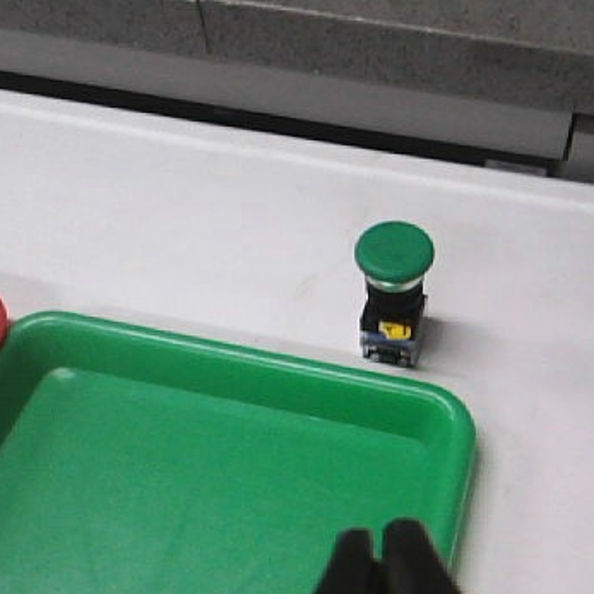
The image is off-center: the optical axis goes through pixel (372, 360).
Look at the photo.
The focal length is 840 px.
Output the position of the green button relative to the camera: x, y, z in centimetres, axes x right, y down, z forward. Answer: (1.1, -5.1, 40.0)
